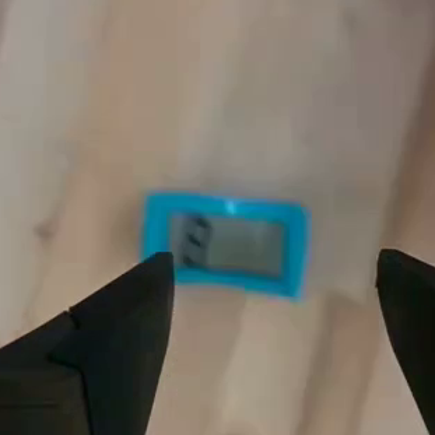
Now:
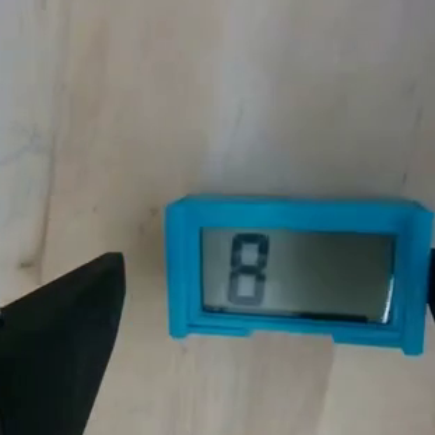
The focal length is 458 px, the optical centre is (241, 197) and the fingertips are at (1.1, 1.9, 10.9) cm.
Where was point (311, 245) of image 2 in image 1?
[234, 227]
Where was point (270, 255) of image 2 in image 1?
[210, 232]
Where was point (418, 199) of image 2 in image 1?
[300, 201]
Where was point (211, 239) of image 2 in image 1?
[175, 221]
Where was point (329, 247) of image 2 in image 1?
[246, 228]
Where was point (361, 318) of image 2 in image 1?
[263, 274]
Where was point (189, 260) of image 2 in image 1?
[160, 234]
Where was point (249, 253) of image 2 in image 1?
[198, 230]
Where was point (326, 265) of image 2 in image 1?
[244, 239]
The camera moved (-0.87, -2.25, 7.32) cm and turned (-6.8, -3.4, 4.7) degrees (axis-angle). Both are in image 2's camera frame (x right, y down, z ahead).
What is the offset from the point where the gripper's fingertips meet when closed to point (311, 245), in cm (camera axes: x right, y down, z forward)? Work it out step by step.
Same point in image 1: (234, 227)
Lens distortion: small
With the camera's turn undone = (234, 227) rotated by (6.8, 3.4, -4.7) degrees = (261, 172)
Shift in y = 172 - 245 = -73 px
Pixels from centre = 172 - 197 = -25 px
Depth = (focal length * move down - pixels from centre * move ahead) / shift = (458 * (-2.25) - (-25) * 7.32) / (-73) = (-1030.5 - (-183)) / (-73) = -847.5 / (-73) = 11.6 cm
Right of the camera = (x - centre x) * depth / focal length = (311 - 241) * 11.6 / 458 = 1.8 cm
Down from the camera = (y - centre y) * depth / focal length = (245 - 197) * 11.6 / 458 = 1.2 cm
Offset = (right, down, depth) - fingertips = (1.8, 1.2, 11.6) - (1.1, 1.9, 10.9) = (0.7, -0.7, 0.7) cm
Would closing now pinch that exact spot? maybe
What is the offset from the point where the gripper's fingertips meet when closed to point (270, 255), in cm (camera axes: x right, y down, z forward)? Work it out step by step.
Same point in image 1: (210, 232)
Lens distortion: small
With the camera's turn undone = (210, 232) rotated by (6.8, 3.4, -4.7) degrees = (238, 179)
Shift in y = 179 - 255 = -76 px
Pixels from centre = 179 - 197 = -18 px
Depth = (focal length * move down - pixels from centre * move ahead) / shift = (458 * (-2.25) - (-18) * 7.32) / (-76) = (-1030.5 - (-131.76)) / (-76) = -898.74 / (-76) = 11.8 cm
Right of the camera = (x - centre x) * depth / focal length = (270 - 241) * 11.8 / 458 = 0.7 cm
Down from the camera = (y - centre y) * depth / focal length = (255 - 197) * 11.8 / 458 = 1.5 cm
Offset = (right, down, depth) - fingertips = (0.7, 1.5, 11.8) - (1.1, 1.9, 10.9) = (-0.4, -0.4, 0.9) cm
Would closing now pinch that exact spot? maybe
